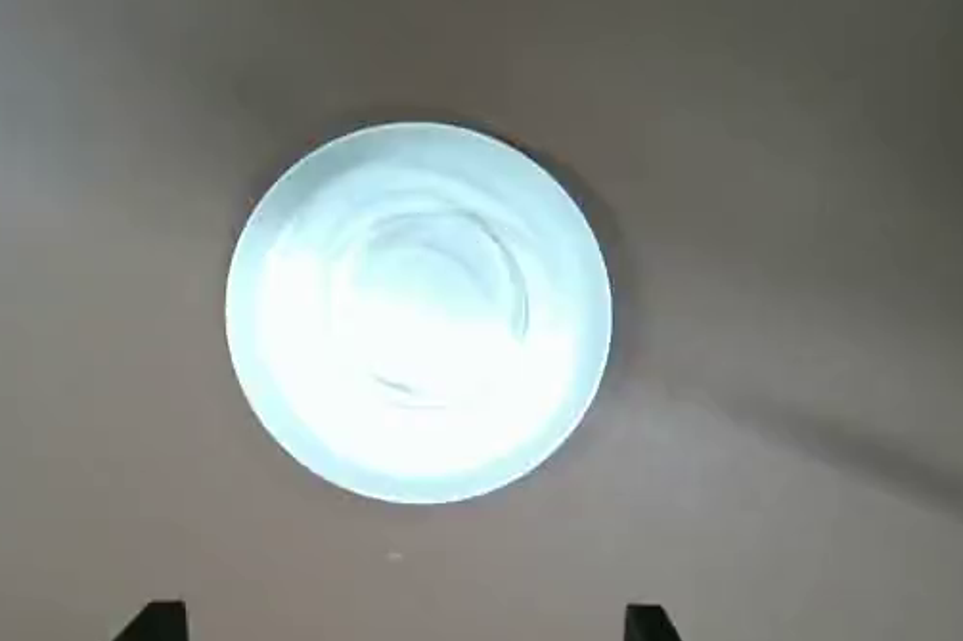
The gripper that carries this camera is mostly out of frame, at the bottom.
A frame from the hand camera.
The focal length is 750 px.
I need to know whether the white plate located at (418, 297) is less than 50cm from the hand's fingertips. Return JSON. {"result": true}
